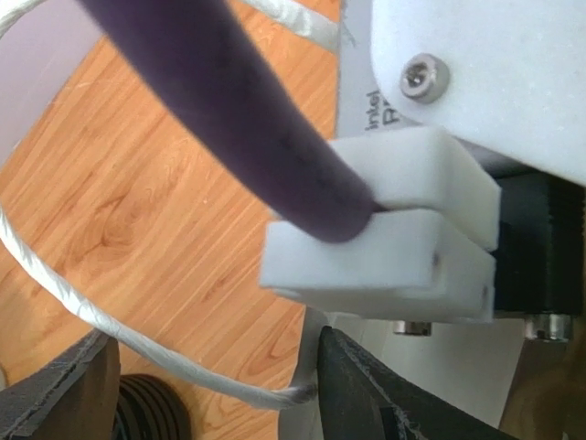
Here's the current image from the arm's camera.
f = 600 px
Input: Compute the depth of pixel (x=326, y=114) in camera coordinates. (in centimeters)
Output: Roughly 44.7 cm.
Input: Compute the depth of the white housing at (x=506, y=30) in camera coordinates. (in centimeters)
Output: Roughly 6.8 cm.
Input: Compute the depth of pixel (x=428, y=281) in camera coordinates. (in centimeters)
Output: Roughly 7.3 cm.
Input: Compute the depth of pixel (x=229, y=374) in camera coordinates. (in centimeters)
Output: Roughly 42.8 cm.
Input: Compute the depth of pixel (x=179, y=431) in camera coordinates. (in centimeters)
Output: Roughly 39.6 cm.
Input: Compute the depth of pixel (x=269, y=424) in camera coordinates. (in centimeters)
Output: Roughly 40.9 cm.
